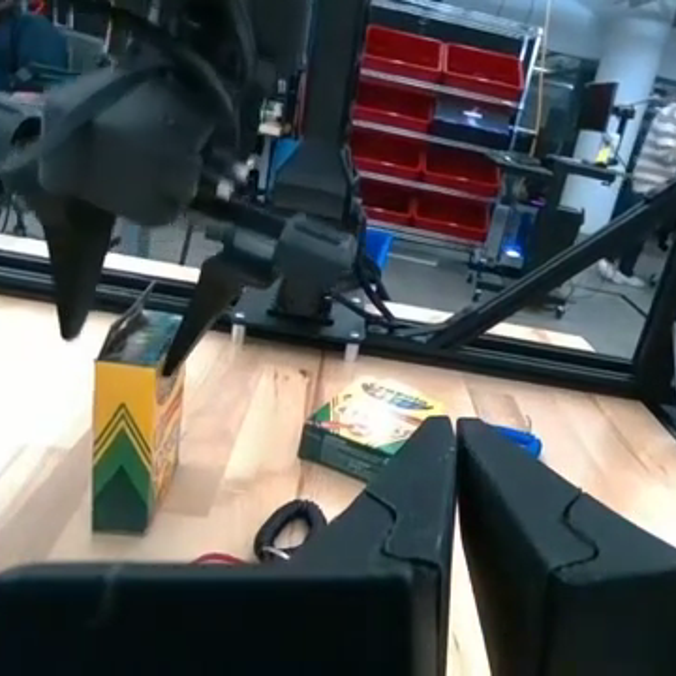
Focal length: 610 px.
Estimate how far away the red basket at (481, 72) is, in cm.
351.3
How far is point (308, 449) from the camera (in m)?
0.404
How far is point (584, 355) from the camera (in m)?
0.668
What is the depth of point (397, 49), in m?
3.470
